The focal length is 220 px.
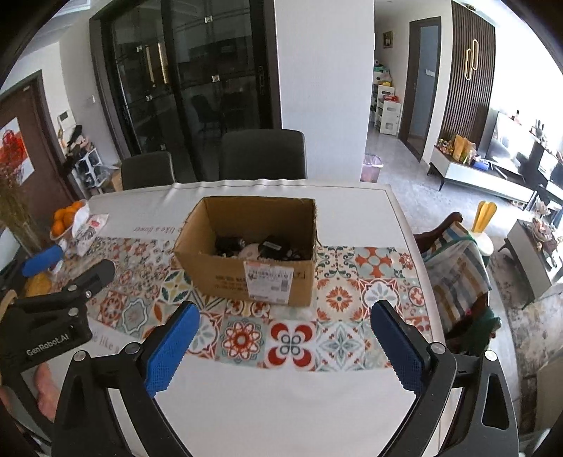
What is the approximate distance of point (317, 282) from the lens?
450 mm

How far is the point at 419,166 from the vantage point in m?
2.306

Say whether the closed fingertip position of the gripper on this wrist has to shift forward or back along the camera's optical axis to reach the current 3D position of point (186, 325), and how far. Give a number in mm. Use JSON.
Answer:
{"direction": "back", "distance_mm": 36}

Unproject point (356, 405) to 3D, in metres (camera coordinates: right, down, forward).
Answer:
(0.122, 0.275, 0.274)

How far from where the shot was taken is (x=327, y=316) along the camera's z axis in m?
0.396

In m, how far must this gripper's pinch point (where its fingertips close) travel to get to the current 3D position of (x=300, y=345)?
0.277

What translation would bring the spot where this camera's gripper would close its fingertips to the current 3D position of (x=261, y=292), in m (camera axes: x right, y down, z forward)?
(-0.043, 0.053, 0.250)

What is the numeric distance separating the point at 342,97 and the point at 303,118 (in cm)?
30.9

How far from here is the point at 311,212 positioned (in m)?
0.410

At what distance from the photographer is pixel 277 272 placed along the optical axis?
32.1 centimetres

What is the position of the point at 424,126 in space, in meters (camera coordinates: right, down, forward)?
(2.282, -1.899, 2.622)

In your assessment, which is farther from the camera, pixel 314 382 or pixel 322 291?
pixel 322 291

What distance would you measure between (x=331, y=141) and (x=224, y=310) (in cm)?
137.4

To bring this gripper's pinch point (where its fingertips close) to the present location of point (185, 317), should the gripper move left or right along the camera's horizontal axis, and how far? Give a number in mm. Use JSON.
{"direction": "left", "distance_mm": 49}

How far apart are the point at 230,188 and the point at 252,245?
314mm

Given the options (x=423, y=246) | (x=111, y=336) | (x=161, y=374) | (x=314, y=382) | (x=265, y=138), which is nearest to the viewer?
(x=161, y=374)

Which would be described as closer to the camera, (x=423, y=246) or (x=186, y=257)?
(x=186, y=257)

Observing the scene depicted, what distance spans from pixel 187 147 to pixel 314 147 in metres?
1.058

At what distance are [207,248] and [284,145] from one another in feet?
1.847

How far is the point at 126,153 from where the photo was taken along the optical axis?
153.7cm

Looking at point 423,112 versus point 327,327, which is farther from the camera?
point 423,112

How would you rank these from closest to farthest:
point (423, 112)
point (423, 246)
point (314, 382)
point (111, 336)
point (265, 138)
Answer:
point (314, 382) → point (111, 336) → point (423, 246) → point (265, 138) → point (423, 112)

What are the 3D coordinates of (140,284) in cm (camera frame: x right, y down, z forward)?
(-36.7, 10.9, 45.6)

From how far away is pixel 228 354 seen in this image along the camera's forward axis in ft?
1.154

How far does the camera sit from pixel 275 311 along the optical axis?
41.0cm

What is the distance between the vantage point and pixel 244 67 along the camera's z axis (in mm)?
1101

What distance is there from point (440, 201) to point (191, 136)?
2439 mm
